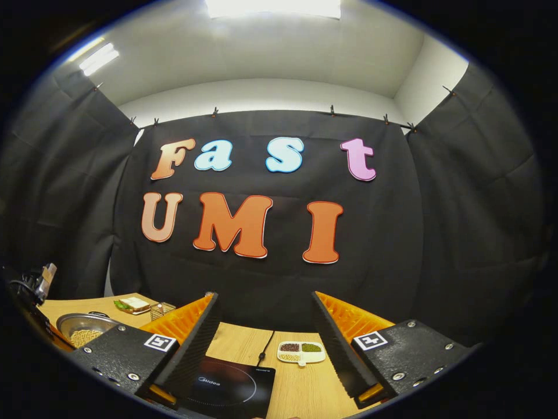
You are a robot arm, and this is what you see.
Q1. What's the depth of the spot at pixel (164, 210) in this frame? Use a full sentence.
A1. The spot at pixel (164, 210) lies at roughly 811 millimetres from the camera.

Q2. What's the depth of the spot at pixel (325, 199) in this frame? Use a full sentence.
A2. The spot at pixel (325, 199) lies at roughly 727 millimetres from the camera.

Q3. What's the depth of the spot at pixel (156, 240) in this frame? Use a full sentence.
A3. The spot at pixel (156, 240) lies at roughly 784 millimetres from the camera.

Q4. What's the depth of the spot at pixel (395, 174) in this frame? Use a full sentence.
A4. The spot at pixel (395, 174) lies at roughly 730 millimetres from the camera.

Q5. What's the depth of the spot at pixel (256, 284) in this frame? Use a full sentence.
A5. The spot at pixel (256, 284) lies at roughly 687 millimetres from the camera.

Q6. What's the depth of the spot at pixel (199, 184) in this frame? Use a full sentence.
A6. The spot at pixel (199, 184) lies at roughly 804 millimetres from the camera.

